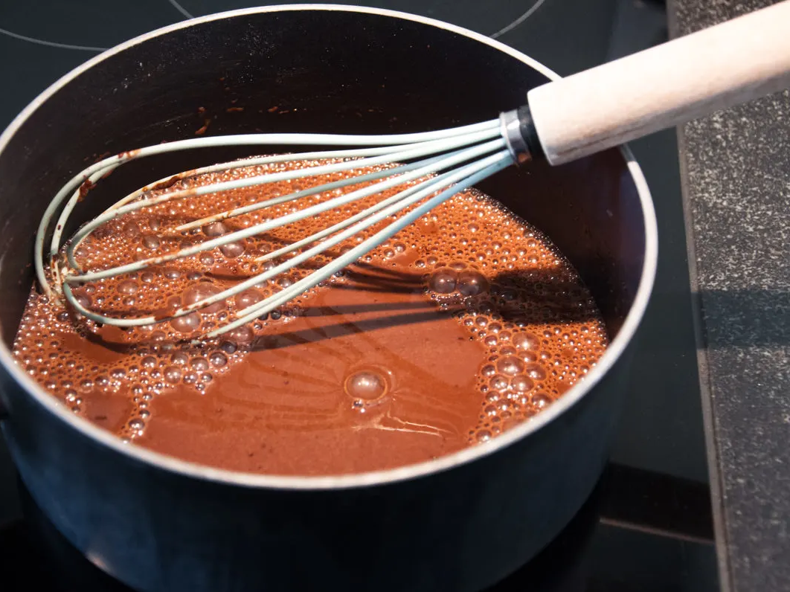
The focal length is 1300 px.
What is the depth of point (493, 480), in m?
0.275
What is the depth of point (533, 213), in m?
0.396
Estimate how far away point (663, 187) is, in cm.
39.9
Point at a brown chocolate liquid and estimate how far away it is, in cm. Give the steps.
Pixel: (326, 346)
Endpoints: (14, 346), (599, 328)
Span in the image = √((599 - 14)² + (346 - 328)²) = 585 px
Real span ≈ 16.5 cm
Distance from the camera = focal length × real span / span in the image = 1300 × 16.5 / 585 = 36.7 cm
